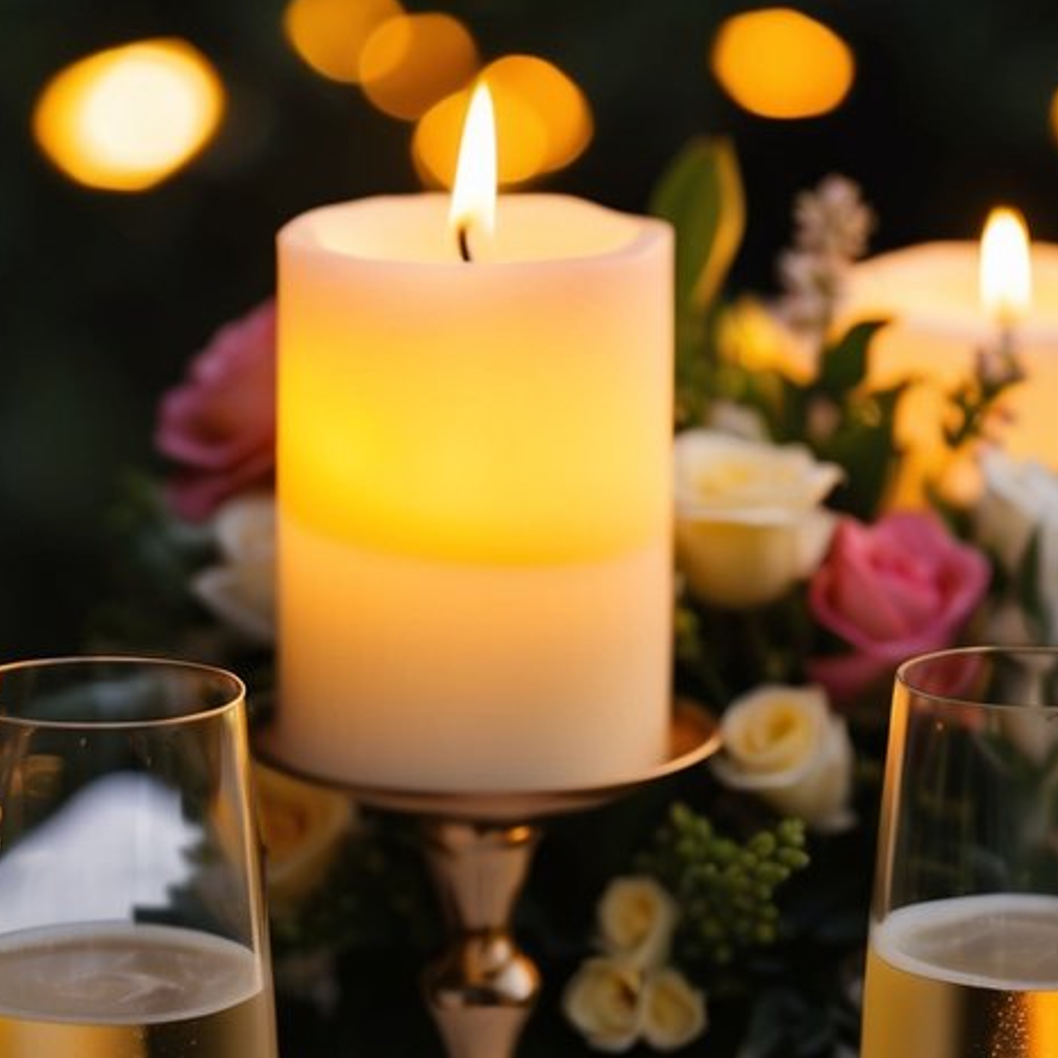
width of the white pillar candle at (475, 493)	6.0 centimeters
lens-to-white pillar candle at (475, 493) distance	80.5 centimeters
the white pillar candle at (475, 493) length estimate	9.1 centimeters
